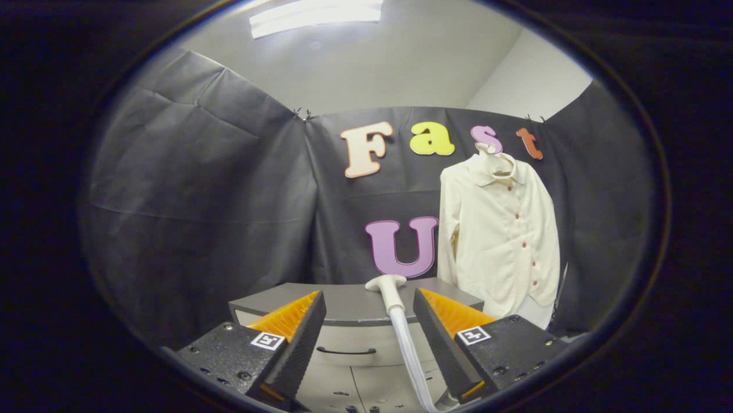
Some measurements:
Question: Guess how far the cream button-up shirt at pixel (499, 241) is from the lens. In millimetres, please. Answer in a sentence.
Answer: The camera depth at the cream button-up shirt at pixel (499, 241) is 408 millimetres.

Question: whats closer to the camera the surface at (379, 153) or the drawer handle at pixel (346, 351)
Answer in a sentence.
Answer: The surface at (379, 153) and the drawer handle at pixel (346, 351) differ in depth, and the closer of them is the drawer handle at pixel (346, 351).

Question: Please report the distance between the lens and the surface at (466, 231). In millimetres, please. Answer in a sentence.
Answer: The camera depth at the surface at (466, 231) is 430 millimetres.

Question: What's the distance from my viewpoint to the surface at (426, 205)? In millimetres, please. Answer in a sentence.
Answer: The z-distance from the camera to the surface at (426, 205) is 796 millimetres.

Question: what is distance of the surface at (467, 124) to the camera
In millimetres, please. Answer in a sentence.
Answer: The distance between the lens and the surface at (467, 124) is 911 millimetres.

